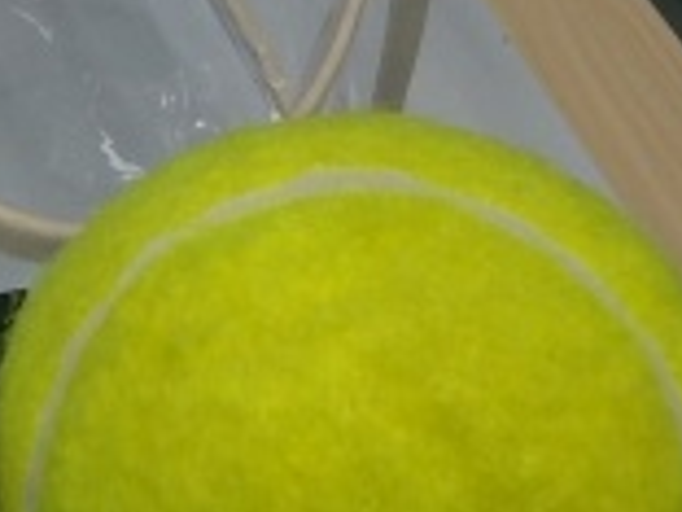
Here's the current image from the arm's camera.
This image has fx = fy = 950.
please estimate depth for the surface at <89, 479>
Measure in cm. 6.4
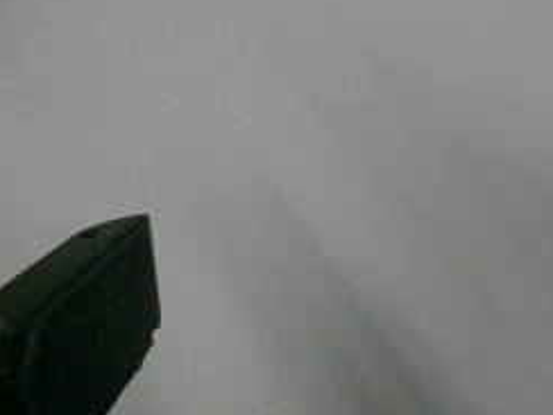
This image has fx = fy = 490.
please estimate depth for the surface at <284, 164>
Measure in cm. 18.6
